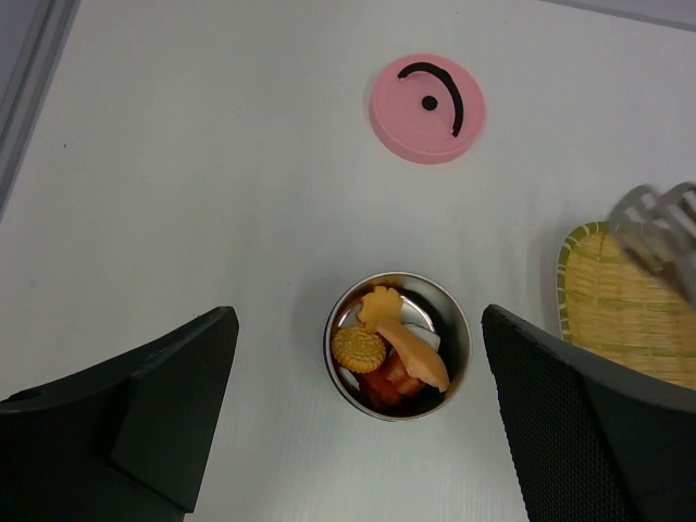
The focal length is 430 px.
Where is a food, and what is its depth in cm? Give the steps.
Position in the image: (359, 350)
Edges: (349, 368), (367, 331)
Apparent span = √((367 - 349)² + (368 - 331)²) = 41 px
Physical span ≈ 3.5 cm
Distance from the camera = focal length × physical span / apparent span = 430 × 3.5 / 41 = 36.7 cm
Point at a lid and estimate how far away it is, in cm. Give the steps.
Position in the image: (426, 102)
Edges: (378, 77), (473, 140)
Apparent span = √((473 - 378)² + (140 - 77)²) = 114 px
Physical span ≈ 12.0 cm
Distance from the camera = focal length × physical span / apparent span = 430 × 12.0 / 114 = 45.3 cm
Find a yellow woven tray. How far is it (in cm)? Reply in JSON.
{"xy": [620, 314], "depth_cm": 42.2}
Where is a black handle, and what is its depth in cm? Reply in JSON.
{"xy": [421, 65], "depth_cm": 44.5}
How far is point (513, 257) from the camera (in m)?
0.432
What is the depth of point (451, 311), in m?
0.365
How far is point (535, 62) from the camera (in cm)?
49.5
